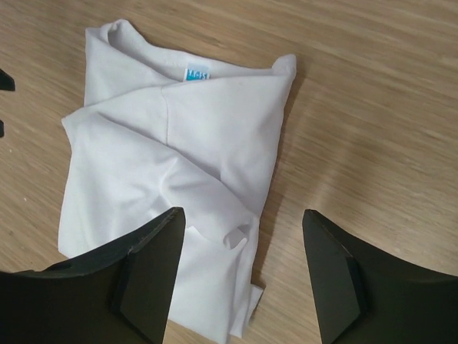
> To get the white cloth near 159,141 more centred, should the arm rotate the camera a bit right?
no
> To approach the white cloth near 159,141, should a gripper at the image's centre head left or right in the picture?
left
